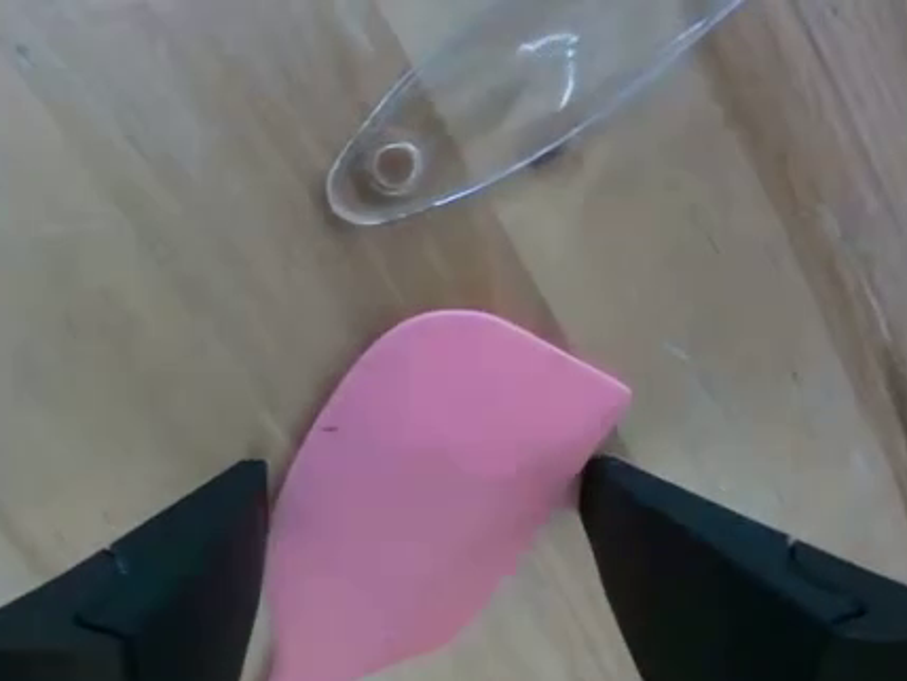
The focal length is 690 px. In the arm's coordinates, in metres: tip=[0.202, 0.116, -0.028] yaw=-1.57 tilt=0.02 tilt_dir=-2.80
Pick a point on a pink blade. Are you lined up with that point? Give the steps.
Pink blade: pixel (550, 426)
Going straight down, the gripper lands at: (443, 494)
Offset right in the picture ~ 0.010 m
Offset up in the picture ~ 0.021 m
Picture right, in the arm's axes = (cos(yaw), sin(yaw)) = (cos(-1.57), sin(-1.57)) = (0.001, -1.000)
Picture up, in the arm's axes = (-sin(yaw), cos(yaw)) = (1.000, 0.001)
Move = offset right * picture right + offset up * picture up = 0.010 * (0.001, -1.000) + 0.021 * (1.000, 0.001) = (0.021, -0.010) m
Target = tip + move = (0.202, 0.116) + (0.021, -0.010) = (0.223, 0.106) m
Distance to move = sqrt(0.021**2 + (-0.010)**2) = 0.023 m
Lined up (within 0.02 m)? 0.023 >= 0.02, so no
